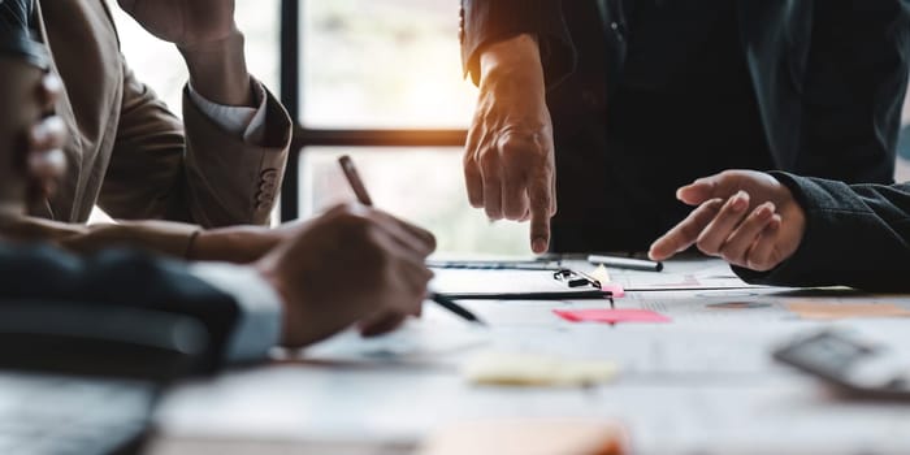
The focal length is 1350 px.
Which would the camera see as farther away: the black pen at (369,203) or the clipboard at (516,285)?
the clipboard
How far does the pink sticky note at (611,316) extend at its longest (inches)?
3.2 inches
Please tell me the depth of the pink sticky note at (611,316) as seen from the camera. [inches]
37.7 inches
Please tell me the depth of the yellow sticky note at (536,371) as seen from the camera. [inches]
29.3 inches
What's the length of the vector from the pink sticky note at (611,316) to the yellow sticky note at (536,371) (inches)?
8.8 inches
